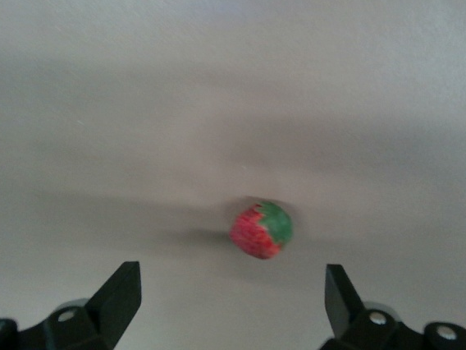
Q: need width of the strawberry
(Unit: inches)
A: 1.2
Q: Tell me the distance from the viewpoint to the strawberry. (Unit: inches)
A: 7.2
